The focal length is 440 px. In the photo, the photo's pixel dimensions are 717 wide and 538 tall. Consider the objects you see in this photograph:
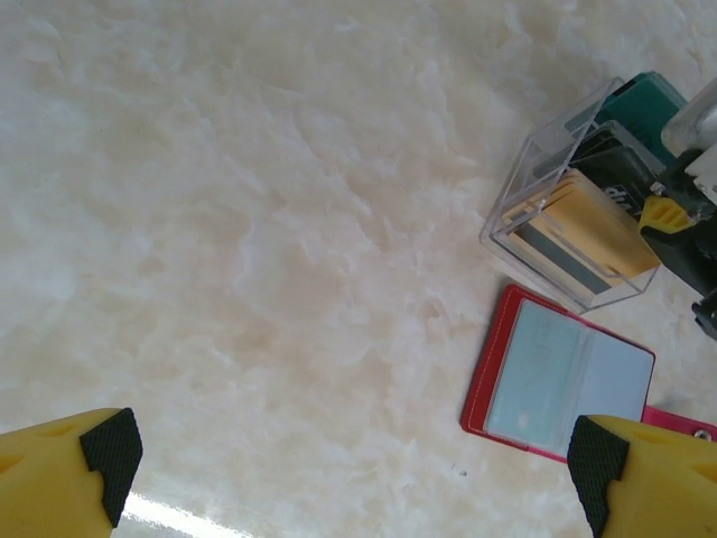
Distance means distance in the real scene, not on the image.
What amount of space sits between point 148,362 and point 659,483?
0.739ft

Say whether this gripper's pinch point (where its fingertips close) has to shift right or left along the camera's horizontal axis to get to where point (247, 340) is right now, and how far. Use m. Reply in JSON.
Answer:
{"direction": "left", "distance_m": 0.060}

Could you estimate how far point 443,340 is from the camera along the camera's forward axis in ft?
0.956

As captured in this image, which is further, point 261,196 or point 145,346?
point 261,196

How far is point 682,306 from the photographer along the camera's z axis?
37.1cm

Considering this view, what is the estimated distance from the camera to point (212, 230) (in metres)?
0.246

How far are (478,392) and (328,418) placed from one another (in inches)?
4.02

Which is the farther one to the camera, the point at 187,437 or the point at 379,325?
the point at 379,325

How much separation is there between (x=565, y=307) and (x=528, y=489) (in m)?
0.133

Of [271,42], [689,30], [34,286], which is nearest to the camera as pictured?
[34,286]

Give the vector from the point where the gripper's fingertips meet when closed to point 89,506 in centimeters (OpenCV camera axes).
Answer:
(-4.8, 0.8, -1.5)

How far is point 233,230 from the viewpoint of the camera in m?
0.250

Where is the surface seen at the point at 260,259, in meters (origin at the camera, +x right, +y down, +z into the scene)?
(-0.052, -0.008, 0.254)

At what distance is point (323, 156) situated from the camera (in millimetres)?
271

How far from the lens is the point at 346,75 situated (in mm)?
279

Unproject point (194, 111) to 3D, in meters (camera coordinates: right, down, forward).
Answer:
(-0.088, -0.091, 0.247)

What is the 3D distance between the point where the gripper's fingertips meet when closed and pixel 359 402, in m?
0.181

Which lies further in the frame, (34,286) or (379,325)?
(379,325)

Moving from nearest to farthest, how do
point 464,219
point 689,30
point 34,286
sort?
point 34,286 → point 464,219 → point 689,30

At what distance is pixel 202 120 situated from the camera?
248 millimetres

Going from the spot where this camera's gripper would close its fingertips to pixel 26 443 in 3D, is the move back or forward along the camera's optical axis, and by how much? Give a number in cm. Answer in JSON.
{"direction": "back", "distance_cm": 2.0}

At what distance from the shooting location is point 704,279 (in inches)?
8.92

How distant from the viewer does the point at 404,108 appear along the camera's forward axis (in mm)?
292

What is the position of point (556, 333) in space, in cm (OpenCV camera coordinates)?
(14.6, 4.3, 31.1)

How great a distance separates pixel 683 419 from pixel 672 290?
0.343ft

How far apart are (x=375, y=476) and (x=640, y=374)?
0.223 m

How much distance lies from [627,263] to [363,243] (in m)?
0.180
